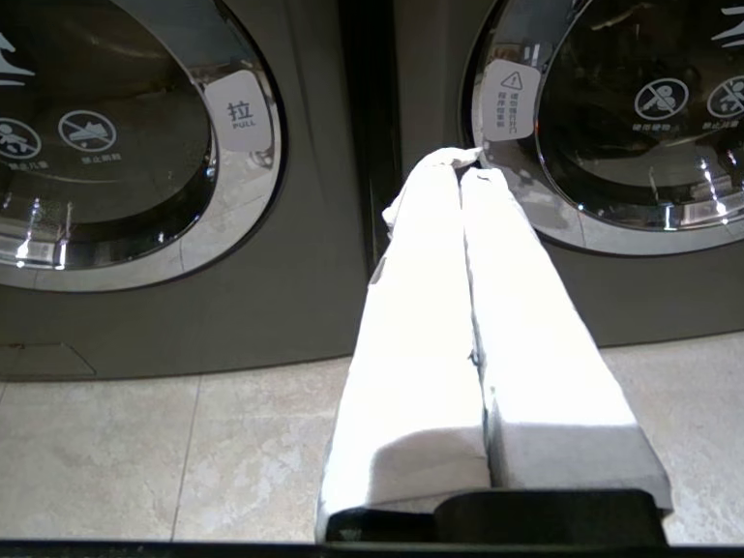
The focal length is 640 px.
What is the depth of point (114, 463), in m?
1.00
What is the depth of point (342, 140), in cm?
70.2
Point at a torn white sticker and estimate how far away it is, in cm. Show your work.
Position in the image: (513, 80)
Edge pixels: (479, 97), (534, 105)
Apparent size = sqrt((534 - 479)**2 + (105 - 97)**2) = 56 px
True size ~ 5.5 cm
Depth = focal length * true size / apparent size = 640 * 5.5 / 56 = 62.9 cm
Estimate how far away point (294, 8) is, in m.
0.55
